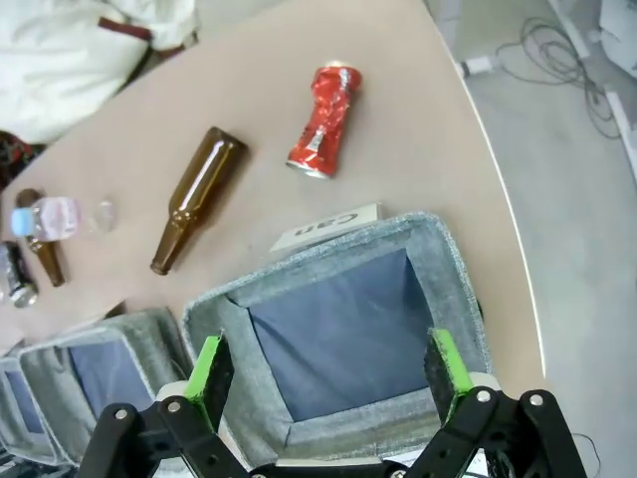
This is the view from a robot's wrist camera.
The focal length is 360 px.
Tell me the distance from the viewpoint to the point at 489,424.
8.8 centimeters.
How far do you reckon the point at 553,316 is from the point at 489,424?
127.1 centimeters.
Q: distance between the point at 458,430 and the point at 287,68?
43.9 centimeters.
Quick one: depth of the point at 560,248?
106.0 centimeters.
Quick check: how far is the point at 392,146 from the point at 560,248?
101.4 centimeters.
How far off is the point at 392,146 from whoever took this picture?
39.2 centimeters.
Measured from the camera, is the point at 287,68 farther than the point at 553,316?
No.
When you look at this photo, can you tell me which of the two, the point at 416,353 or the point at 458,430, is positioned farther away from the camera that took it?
The point at 416,353.
